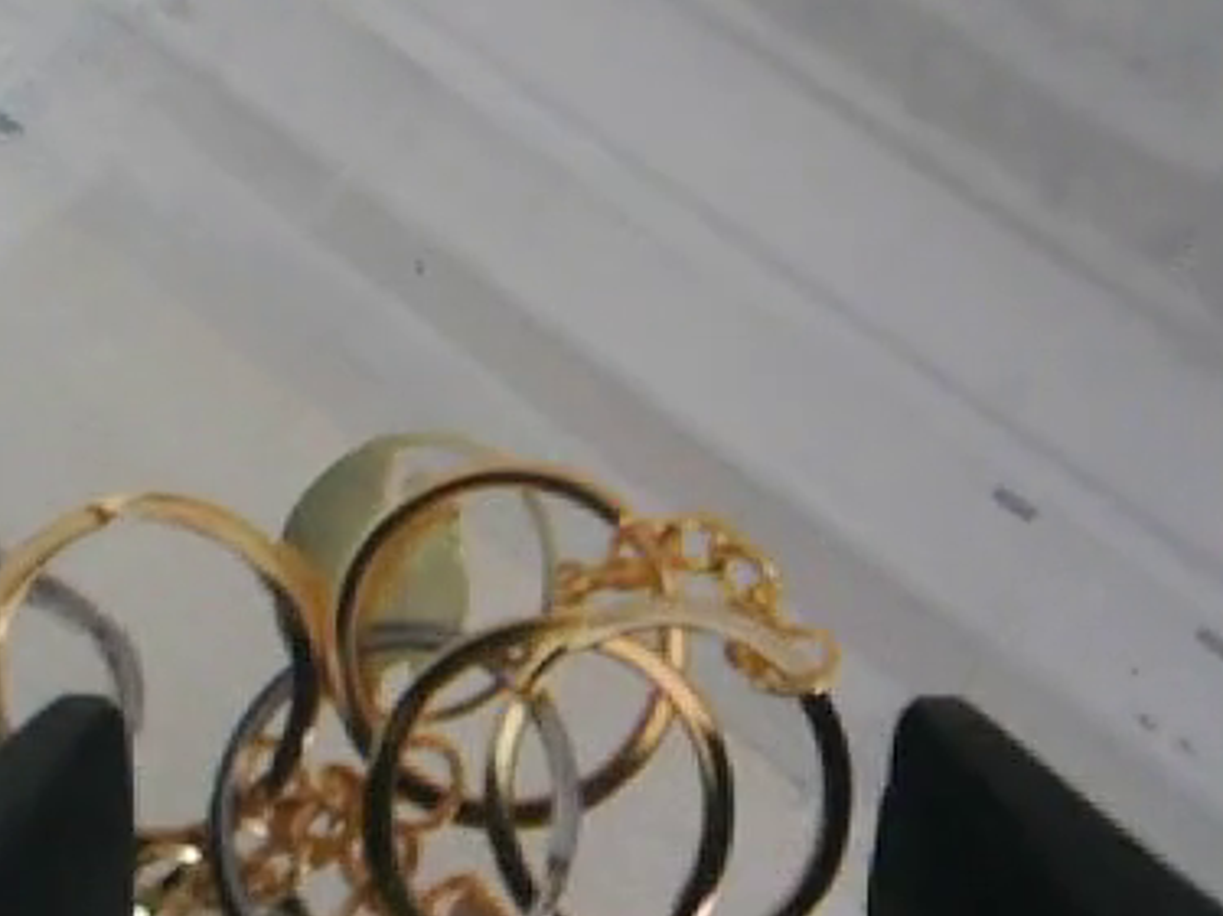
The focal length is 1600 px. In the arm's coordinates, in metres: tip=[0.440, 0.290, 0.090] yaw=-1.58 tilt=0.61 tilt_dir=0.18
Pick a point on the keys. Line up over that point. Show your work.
Keys: pixel (481, 764)
Spot straight below the gripper: (571, 807)
Offset right in the picture ≈ -0.011 m
Offset up in the picture ≈ 0.004 m
Picture right, in the arm's axes = (cos(yaw), sin(yaw)) = (cos(-1.58), sin(-1.58)) = (-0.009, -1.000)
Picture up, in the arm's axes = (-sin(yaw), cos(yaw)) = (1.000, -0.009)
Move = offset right × picture right + offset up × picture up = -0.011 × (-0.009, -1.000) + 0.004 × (1.000, -0.009) = (0.004, 0.011) m
New position = tip + move = (0.440, 0.290) + (0.004, 0.011) = (0.444, 0.301) m
Length of the move = √(0.004² + 0.011²) = 0.012 m
Already lined up (within 0.02 m)? 0.012 < 0.02, so yes
